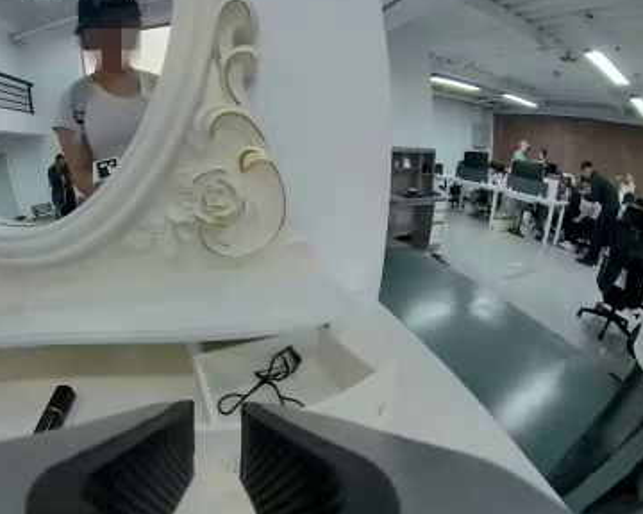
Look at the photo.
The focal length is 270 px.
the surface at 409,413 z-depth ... 258mm.
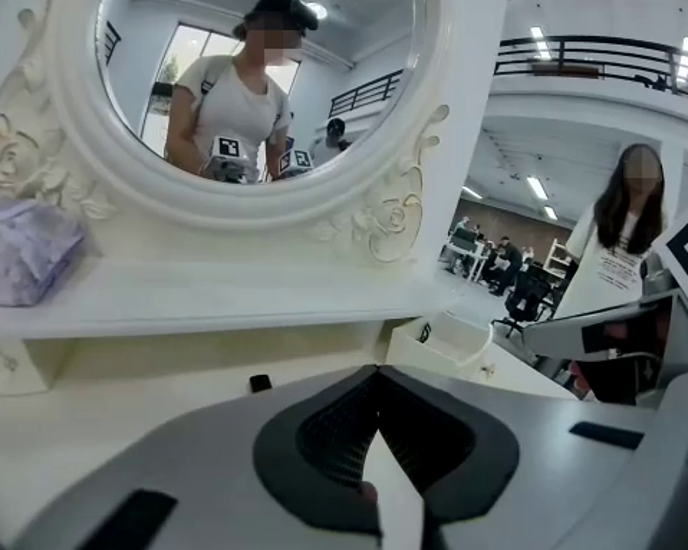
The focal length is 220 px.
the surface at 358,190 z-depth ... 287mm.
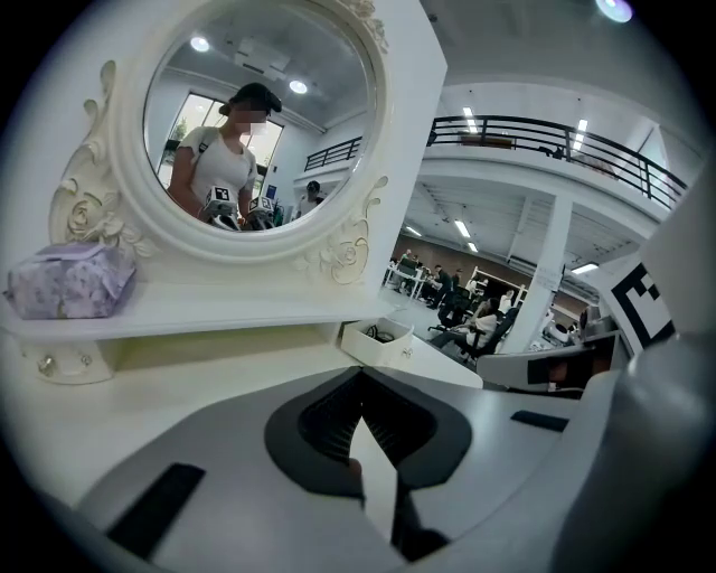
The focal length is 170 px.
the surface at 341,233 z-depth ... 380mm.
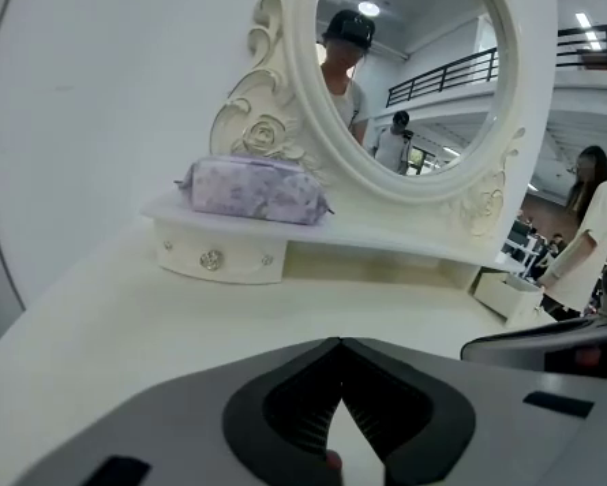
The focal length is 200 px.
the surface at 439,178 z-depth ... 339mm.
